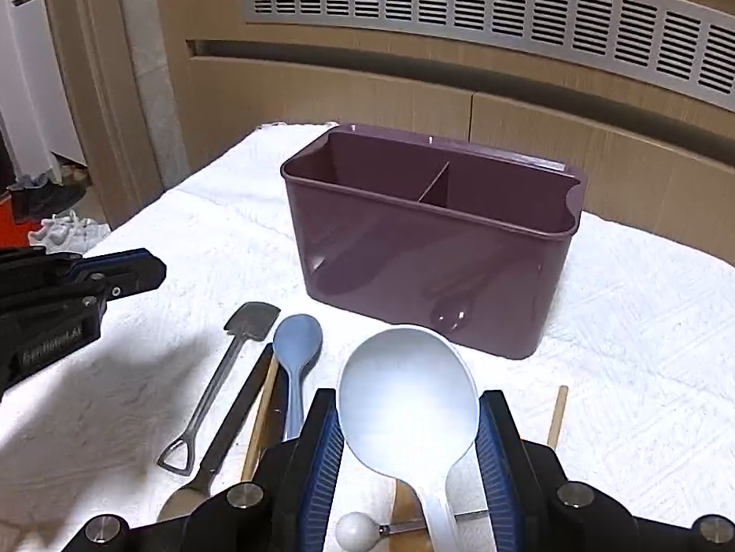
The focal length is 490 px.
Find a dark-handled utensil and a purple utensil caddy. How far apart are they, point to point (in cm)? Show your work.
Dark-handled utensil: pixel (230, 429), depth ~ 27.9 cm
Purple utensil caddy: pixel (448, 237), depth ~ 27.8 cm
Offset across the image ~ 17.9 cm
Depth offset = 27.9 - 27.8 = 0.1 cm
Total distance = sqrt(offset across the image**2 + depth offset**2) = sqrt(17.9**2 + 0.1**2) = 17.9 cm
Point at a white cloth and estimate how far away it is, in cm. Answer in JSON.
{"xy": [654, 337], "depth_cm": 33.3}
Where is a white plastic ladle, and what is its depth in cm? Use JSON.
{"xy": [404, 390], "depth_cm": 13.5}
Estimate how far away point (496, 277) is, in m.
0.283
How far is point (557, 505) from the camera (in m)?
0.071
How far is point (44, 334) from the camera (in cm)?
14.5
